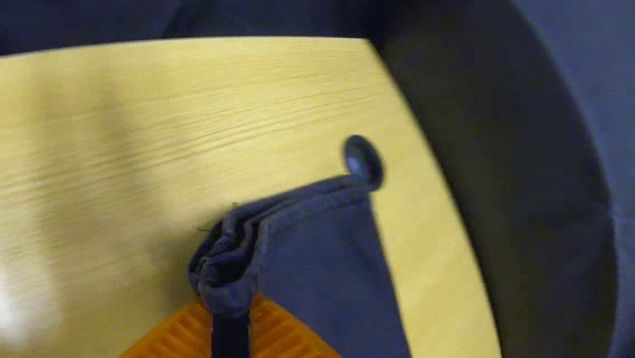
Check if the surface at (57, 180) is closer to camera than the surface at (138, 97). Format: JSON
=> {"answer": true}
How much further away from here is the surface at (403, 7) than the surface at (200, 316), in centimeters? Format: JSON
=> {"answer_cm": 22.7}
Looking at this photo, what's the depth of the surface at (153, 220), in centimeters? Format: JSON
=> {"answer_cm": 20.1}
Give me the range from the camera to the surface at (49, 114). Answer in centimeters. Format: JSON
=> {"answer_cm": 17.2}
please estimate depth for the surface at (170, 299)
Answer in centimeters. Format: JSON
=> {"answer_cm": 19.2}
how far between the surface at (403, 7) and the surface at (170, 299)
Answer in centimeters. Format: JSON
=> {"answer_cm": 38.5}
